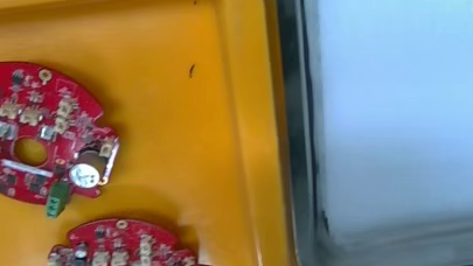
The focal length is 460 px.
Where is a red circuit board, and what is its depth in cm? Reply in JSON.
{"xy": [157, 251], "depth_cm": 28.1}
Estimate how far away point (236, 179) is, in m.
0.284
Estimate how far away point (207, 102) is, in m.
0.267
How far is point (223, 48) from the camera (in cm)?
20.3
